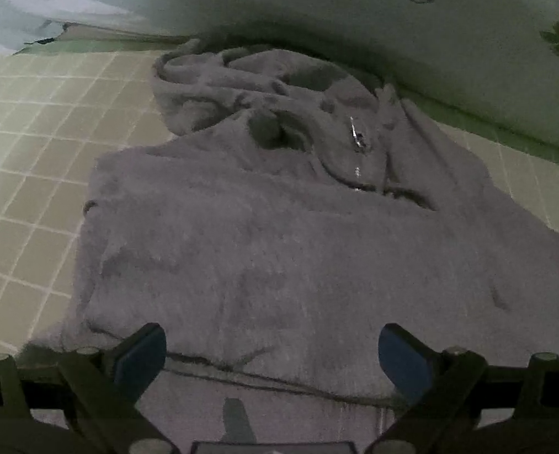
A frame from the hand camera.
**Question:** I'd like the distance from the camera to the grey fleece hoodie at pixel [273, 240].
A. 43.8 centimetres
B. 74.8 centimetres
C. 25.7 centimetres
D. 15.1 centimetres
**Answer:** C. 25.7 centimetres

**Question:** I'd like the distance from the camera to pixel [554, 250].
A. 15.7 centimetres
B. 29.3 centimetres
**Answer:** B. 29.3 centimetres

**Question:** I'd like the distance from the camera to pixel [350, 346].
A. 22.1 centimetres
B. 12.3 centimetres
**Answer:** A. 22.1 centimetres

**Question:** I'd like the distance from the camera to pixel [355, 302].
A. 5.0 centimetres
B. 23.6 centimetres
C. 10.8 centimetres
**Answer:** B. 23.6 centimetres

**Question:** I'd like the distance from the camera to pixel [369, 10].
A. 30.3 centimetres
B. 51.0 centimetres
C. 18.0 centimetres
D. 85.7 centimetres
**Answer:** A. 30.3 centimetres

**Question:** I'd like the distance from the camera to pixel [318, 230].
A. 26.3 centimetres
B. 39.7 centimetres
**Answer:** A. 26.3 centimetres

